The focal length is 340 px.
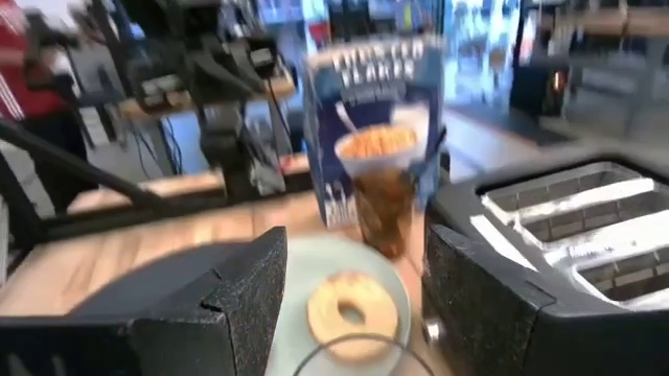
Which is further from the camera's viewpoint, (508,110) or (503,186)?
(508,110)

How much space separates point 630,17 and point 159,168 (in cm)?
344.2

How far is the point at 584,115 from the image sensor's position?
9.505 ft

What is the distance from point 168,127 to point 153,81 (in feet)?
4.940

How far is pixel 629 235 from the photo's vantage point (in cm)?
24.8

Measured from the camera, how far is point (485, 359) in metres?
0.075

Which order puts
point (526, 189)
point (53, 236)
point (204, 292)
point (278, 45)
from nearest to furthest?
1. point (204, 292)
2. point (526, 189)
3. point (278, 45)
4. point (53, 236)

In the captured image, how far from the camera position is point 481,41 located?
3.952m

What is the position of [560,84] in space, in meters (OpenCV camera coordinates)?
(1.969, -0.885, 2.911)

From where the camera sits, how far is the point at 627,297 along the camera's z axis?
20.5 centimetres

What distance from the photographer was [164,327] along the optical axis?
0.137 ft

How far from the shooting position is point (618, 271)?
0.734 feet

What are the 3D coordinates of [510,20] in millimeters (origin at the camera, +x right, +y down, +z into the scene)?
(1917, -1791, 3635)

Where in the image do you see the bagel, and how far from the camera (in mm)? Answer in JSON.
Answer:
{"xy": [353, 306], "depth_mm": 393}

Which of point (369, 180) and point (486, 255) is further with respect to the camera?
point (369, 180)

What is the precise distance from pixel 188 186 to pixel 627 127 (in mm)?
3158

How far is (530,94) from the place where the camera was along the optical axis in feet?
10.110

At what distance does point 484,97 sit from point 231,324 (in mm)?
4169
